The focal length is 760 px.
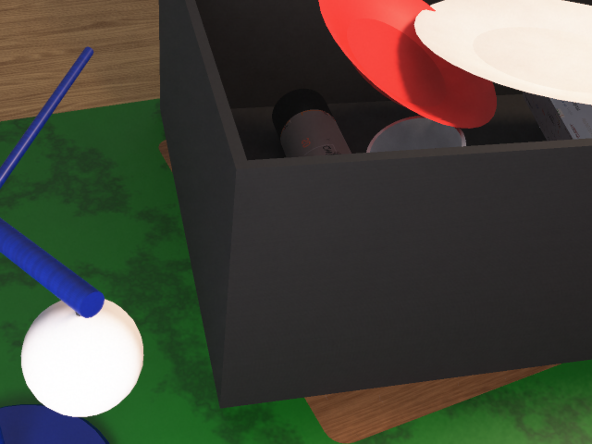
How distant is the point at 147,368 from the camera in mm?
573

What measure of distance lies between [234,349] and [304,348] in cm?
5.1

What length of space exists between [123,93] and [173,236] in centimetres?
183.6

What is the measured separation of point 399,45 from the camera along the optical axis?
683 mm

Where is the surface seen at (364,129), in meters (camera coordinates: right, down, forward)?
(0.077, -0.104, 0.849)

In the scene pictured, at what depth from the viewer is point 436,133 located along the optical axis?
647 millimetres

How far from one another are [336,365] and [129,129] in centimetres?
38.7

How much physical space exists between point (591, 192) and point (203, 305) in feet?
0.965

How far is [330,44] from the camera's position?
2.724ft

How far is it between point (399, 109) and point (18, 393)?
21.14 inches

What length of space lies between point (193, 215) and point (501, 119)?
0.442m

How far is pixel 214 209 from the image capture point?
50.2 centimetres

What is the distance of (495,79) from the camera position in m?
0.596

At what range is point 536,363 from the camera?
2.019 ft

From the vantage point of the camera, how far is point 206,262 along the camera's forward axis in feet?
1.836

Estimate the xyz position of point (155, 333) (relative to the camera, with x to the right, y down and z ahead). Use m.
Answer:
(-0.112, 0.089, 0.600)

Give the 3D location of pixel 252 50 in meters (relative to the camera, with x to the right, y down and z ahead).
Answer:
(-0.047, -0.184, 0.811)

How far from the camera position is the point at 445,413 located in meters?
0.574
